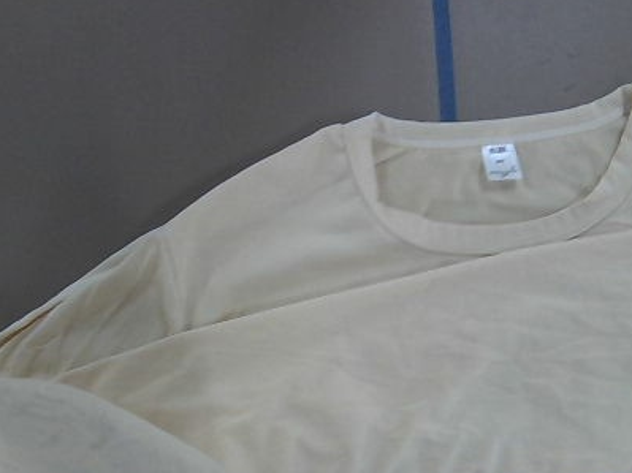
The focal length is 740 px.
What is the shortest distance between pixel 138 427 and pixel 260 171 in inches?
8.46

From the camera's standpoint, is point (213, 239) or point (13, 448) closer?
point (13, 448)

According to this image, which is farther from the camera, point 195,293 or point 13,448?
point 195,293

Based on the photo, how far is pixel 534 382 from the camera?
42.1 cm

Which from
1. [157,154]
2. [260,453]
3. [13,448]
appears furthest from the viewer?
[157,154]

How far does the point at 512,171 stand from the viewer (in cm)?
44.5

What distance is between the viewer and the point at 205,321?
1.413ft

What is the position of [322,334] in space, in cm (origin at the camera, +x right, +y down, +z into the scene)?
(0.4, 5.8, 42.9)

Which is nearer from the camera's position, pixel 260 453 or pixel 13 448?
pixel 13 448

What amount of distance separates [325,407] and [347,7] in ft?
0.803

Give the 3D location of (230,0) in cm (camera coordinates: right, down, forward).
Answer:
(-5.3, -14.5, 46.6)

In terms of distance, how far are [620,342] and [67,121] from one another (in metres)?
0.355

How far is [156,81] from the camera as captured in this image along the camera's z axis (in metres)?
0.457

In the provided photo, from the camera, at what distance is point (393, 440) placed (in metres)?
0.409

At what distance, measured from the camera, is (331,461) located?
1.342 ft

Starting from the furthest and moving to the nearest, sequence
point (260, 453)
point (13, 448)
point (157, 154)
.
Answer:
1. point (157, 154)
2. point (260, 453)
3. point (13, 448)

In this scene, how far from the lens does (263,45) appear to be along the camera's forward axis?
0.461 metres

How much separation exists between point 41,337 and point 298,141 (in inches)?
7.49

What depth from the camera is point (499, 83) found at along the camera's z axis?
1.496 ft

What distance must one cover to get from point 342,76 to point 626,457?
0.279 meters

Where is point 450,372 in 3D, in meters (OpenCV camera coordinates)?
(0.078, 0.079, 0.421)

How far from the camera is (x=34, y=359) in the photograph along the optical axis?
0.427 m

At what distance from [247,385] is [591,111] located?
264mm
